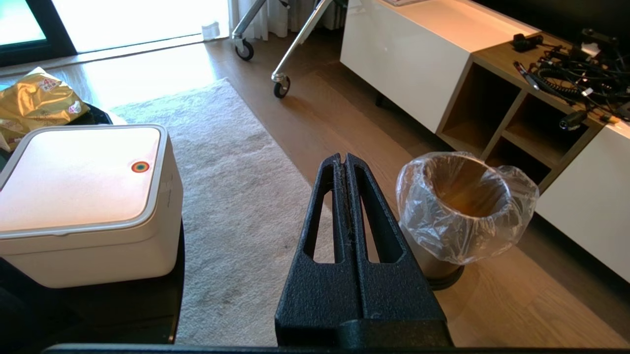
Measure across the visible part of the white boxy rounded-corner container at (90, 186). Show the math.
Physical size ≈ 17.2 cm
Edge pixels: (89, 126), (92, 284)
Size in pixels = √((92 − 89)² + (284 − 126)²) = 158 px
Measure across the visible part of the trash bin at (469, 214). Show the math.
Physical size ≈ 26.5 cm
Edge pixels: (431, 153), (496, 255)
Size in pixels = √((496 − 431)² + (255 − 153)²) = 121 px
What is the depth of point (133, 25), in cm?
173.1
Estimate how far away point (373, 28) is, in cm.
124.6
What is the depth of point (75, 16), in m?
1.576
